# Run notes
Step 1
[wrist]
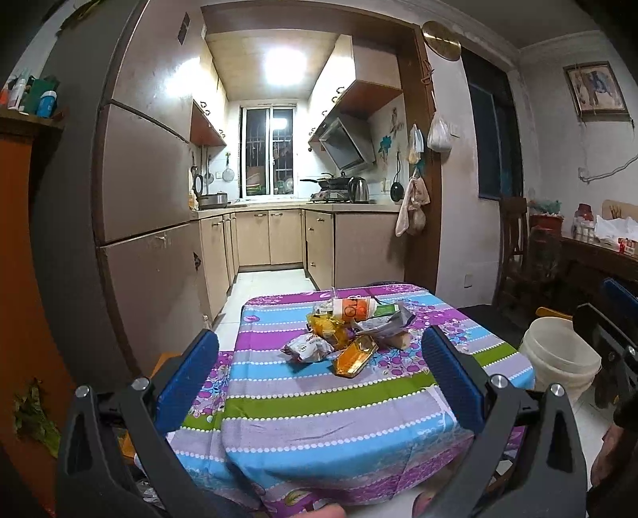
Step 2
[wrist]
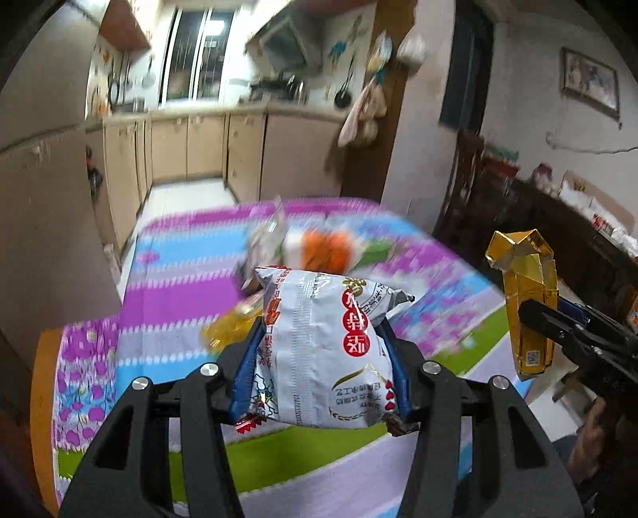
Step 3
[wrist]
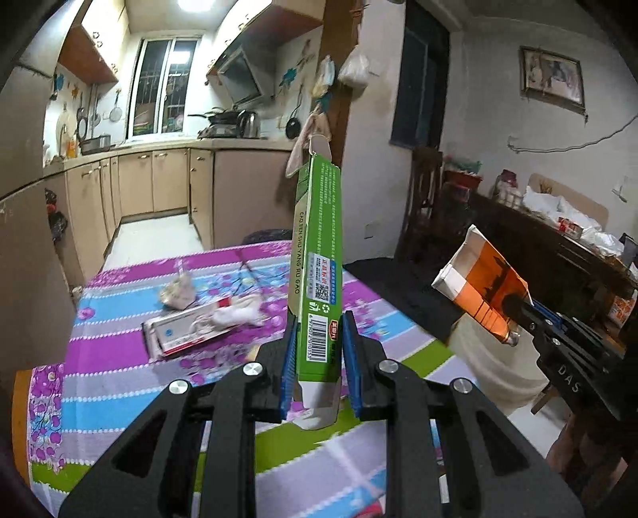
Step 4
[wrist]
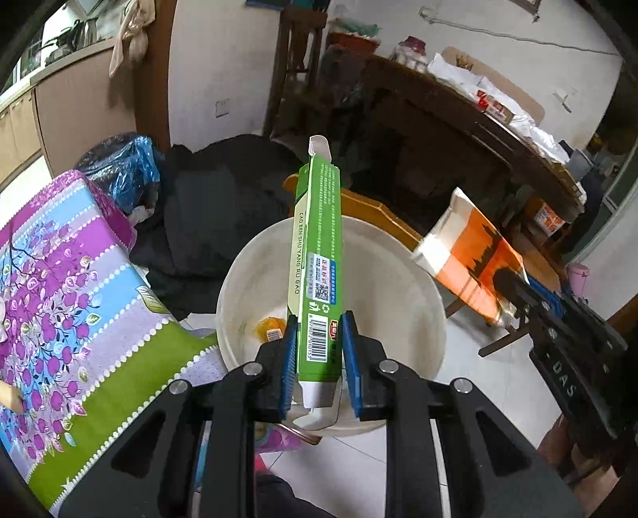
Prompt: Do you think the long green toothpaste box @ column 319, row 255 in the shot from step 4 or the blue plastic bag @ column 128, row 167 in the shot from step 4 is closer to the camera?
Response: long green toothpaste box

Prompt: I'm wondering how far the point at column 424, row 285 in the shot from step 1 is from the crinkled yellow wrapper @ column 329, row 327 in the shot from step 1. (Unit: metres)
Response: 1.232

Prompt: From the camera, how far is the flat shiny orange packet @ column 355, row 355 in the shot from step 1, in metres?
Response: 0.419

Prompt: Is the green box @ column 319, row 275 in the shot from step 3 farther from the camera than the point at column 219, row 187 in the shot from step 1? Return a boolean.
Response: False

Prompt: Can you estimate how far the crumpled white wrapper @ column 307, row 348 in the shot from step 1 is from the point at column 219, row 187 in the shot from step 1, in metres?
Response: 3.117

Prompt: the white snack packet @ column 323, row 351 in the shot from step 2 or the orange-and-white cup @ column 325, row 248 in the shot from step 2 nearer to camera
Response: white snack packet

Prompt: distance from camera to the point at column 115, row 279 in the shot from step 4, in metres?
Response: 0.197

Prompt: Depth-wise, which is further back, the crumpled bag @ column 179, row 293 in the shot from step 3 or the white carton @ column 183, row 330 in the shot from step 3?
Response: crumpled bag

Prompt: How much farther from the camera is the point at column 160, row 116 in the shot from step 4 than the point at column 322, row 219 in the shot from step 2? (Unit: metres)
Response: 0.220

